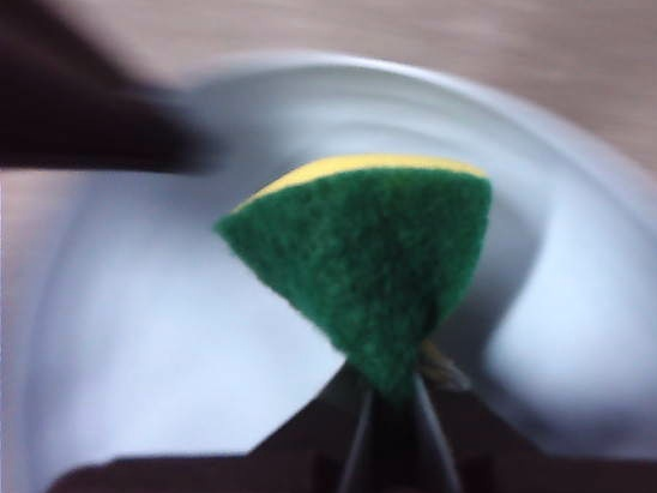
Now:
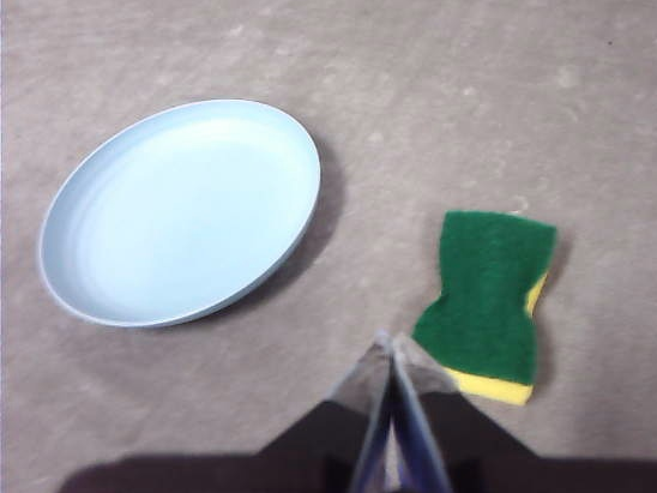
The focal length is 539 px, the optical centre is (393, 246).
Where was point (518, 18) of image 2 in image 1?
out of view
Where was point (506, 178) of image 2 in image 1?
out of view
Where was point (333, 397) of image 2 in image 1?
on the gripper
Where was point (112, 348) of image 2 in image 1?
out of view
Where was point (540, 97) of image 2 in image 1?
out of view
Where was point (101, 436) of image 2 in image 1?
out of view
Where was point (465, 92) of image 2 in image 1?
out of view
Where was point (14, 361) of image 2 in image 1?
hidden
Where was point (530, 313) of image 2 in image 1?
out of view
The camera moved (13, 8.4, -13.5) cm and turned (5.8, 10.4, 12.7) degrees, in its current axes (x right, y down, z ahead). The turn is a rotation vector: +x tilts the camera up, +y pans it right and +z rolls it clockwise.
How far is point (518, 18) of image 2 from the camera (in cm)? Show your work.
Same point in image 1: out of view, so can't triangulate
Depth ≈ 48.6 cm
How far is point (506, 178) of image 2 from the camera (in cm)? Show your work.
Same point in image 1: out of view, so can't triangulate
Depth ≈ 38.3 cm
